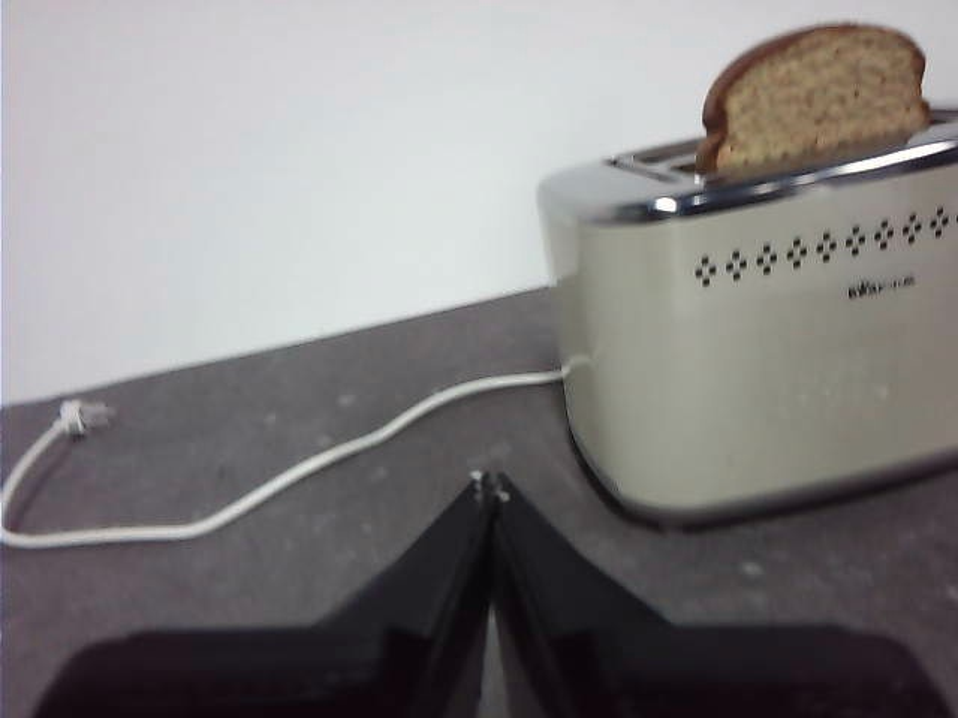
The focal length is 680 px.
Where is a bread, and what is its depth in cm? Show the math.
Location: (827, 90)
Opposite edges: (702, 119), (922, 69)
Size in the image = sqrt((922 - 702)^2 + (119 - 69)^2) = 226 px
Physical size: about 10.2 cm
Depth = focal length * physical size / size in the image = 680 * 10.2 / 226 = 30.7 cm
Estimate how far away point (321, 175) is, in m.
0.718
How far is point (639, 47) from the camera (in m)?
0.739
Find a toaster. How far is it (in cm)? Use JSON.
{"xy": [759, 325], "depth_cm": 30.3}
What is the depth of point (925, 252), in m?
0.300
